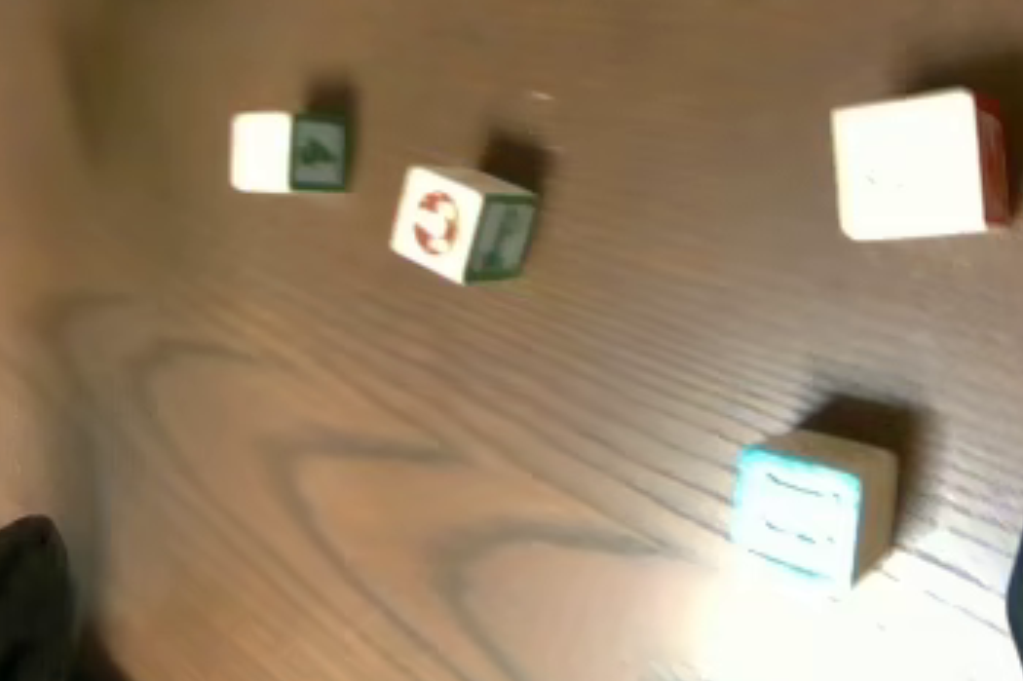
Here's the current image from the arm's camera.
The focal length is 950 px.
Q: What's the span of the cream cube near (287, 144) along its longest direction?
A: 0.043 m
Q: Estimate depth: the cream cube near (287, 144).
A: 0.340 m
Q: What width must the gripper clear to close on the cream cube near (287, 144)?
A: 0.027 m
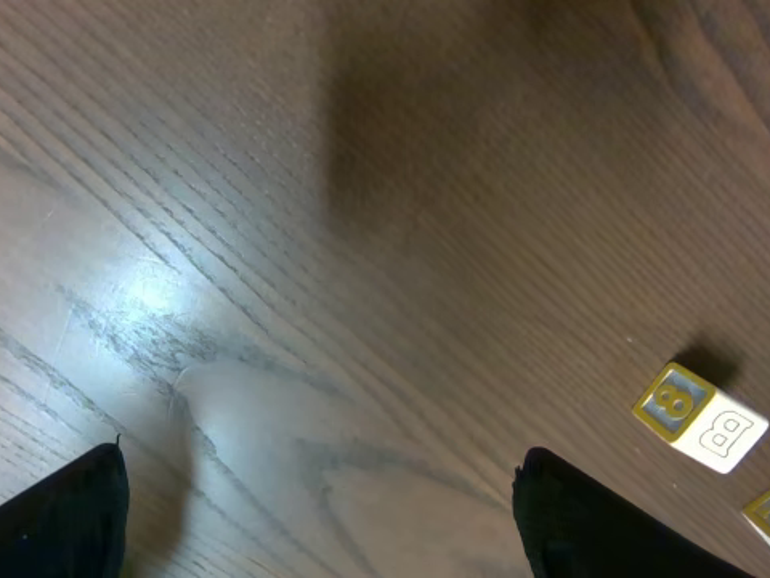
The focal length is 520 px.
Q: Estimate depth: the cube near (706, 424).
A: 0.209 m
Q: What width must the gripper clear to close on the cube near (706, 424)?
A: 0.028 m
